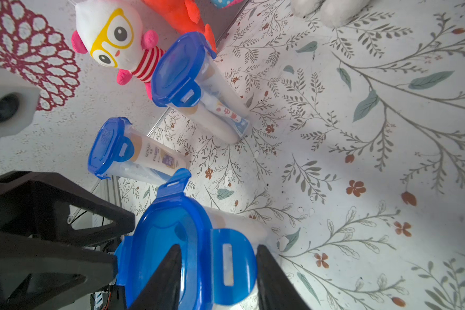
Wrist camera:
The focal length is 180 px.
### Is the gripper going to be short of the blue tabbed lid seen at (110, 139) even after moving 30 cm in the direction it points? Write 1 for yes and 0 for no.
0

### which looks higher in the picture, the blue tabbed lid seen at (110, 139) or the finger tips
the blue tabbed lid seen at (110, 139)

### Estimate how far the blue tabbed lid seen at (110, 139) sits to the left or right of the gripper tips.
left 155 mm

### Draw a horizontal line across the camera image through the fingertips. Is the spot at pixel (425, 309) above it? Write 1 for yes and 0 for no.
0

